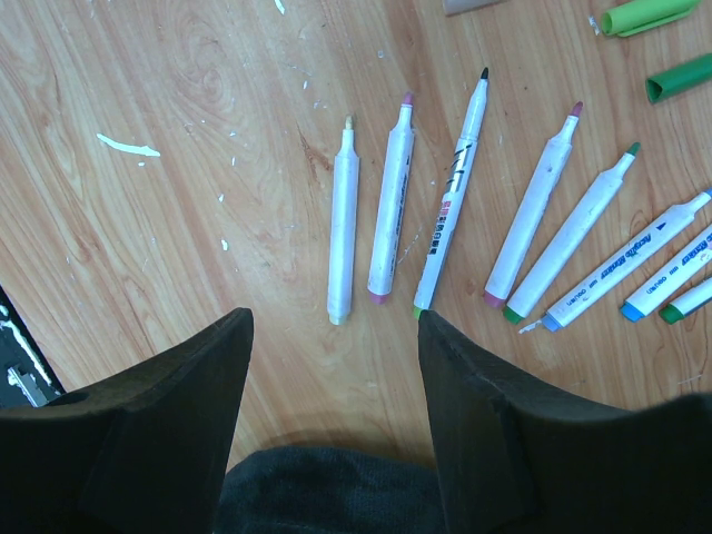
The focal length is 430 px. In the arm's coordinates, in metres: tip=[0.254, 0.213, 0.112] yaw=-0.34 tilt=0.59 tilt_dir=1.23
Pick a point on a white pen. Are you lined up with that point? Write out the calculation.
White pen: at (347, 160)
Going straight down, the gripper lands at: (341, 255)
Error right in the image ≈ 0.004 m
Error up in the image ≈ 0.049 m
Image right, in the arm's axes = (cos(yaw), sin(yaw)) = (cos(-0.34), sin(-0.34)) = (0.943, -0.333)
Image up, in the arm's axes = (-sin(yaw), cos(yaw)) = (0.333, 0.943)
Move = error right × image right + error up × image up = 0.004 × (0.943, -0.333) + 0.049 × (0.333, 0.943) = (0.020, 0.045) m
Goal = tip + move = (0.254, 0.213) + (0.020, 0.045) = (0.274, 0.258) m
Distance to move = √(0.020² + 0.045²) = 0.049 m
Lined up (within 0.02 m)? 0.049 ≥ 0.02, so no
